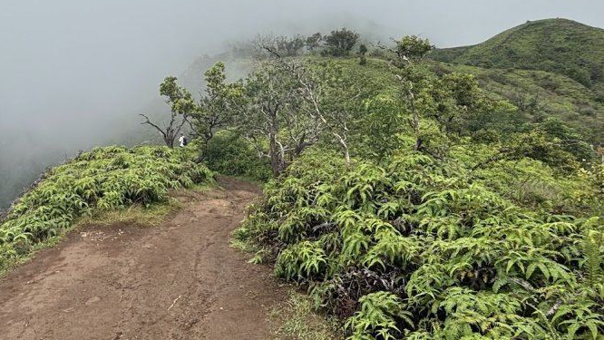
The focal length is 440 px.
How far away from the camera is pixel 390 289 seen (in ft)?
23.9

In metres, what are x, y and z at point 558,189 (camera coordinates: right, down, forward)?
(5.40, 0.35, 11.09)

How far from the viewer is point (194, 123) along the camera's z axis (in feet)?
80.9

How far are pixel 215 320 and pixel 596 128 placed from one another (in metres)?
31.6

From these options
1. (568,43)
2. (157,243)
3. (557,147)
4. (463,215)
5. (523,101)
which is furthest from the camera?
(568,43)

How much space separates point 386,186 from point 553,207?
9.80 ft

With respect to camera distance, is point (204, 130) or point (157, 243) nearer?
point (157, 243)

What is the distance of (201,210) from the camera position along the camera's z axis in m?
14.4

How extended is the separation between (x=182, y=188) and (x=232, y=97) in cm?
797

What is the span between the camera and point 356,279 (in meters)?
7.69

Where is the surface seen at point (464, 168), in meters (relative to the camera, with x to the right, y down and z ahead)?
(4.02, -0.10, 12.55)

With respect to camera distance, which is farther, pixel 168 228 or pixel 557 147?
pixel 557 147

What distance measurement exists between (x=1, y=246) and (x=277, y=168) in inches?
494

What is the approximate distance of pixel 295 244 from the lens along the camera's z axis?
944 centimetres

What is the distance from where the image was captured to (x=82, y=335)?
6.93m

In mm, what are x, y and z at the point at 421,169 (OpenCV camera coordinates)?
(2578, -61, 10885)

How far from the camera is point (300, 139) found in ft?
69.8

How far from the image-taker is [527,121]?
2806 centimetres

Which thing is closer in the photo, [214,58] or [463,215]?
[463,215]

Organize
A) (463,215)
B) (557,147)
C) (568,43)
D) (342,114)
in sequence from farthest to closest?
(568,43) → (342,114) → (557,147) → (463,215)

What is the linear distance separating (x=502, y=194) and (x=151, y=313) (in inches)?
301

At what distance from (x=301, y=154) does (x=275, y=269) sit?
12.1 m

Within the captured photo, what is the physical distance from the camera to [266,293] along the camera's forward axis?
339 inches
